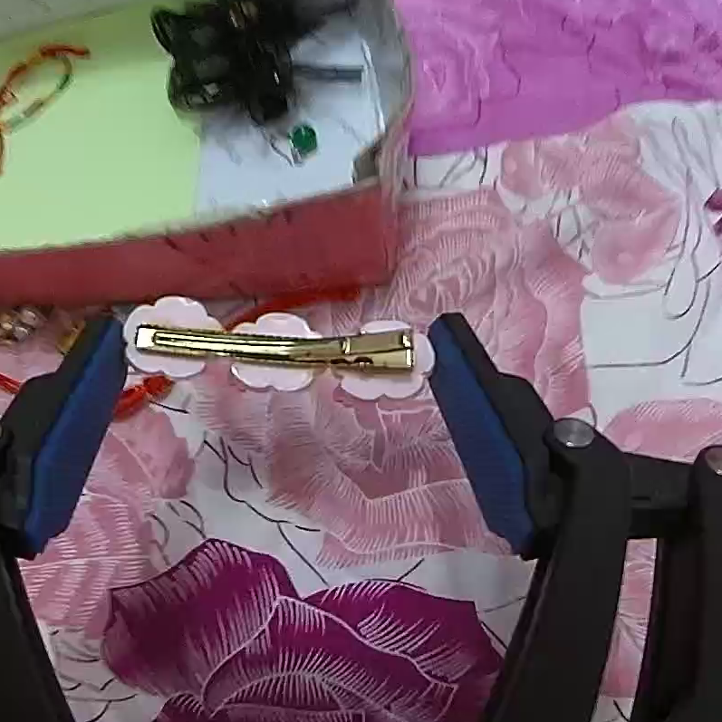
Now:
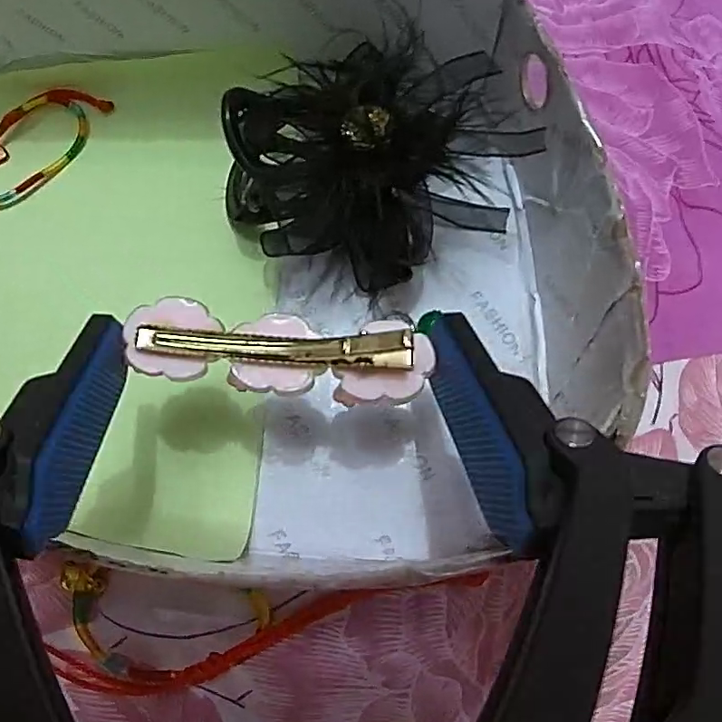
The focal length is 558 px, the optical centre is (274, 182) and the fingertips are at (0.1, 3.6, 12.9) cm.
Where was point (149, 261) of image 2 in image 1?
[122, 140]
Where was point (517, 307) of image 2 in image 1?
[369, 123]
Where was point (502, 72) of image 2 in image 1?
out of view
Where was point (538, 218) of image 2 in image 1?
[379, 69]
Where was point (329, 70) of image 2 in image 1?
out of view
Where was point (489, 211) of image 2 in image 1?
[349, 68]
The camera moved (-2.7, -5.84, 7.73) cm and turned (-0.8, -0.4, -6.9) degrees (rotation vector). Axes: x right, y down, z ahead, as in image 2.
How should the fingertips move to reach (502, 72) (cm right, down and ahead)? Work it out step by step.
Same point in image 1: out of view, so can't triangulate
Depth ≈ 15.9 cm
Right of the camera ≈ 7.0 cm
Down from the camera ≈ -3.4 cm
Offset = (right, down, depth) − fingertips = (7.0, -3.4, 15.9) − (0.1, 3.6, 12.9) = (6.9, -7.0, 3.0) cm
Would closing now pinch that exact spot? no
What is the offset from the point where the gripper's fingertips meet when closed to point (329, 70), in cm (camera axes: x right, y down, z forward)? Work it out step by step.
Same point in image 1: out of view, so can't triangulate
Depth ≈ 16.1 cm
Right of the camera = (x − centre x) × depth / focal length = (329 − 274) × 16.1 / 558 = 1.6 cm
Down from the camera = (y − centre y) × depth / focal length = (70 − 182) × 16.1 / 558 = -3.2 cm
Offset = (right, down, depth) − fingertips = (1.6, -3.2, 16.1) − (0.1, 3.6, 12.9) = (1.5, -6.8, 3.2) cm
Would closing now pinch that exact spot? no
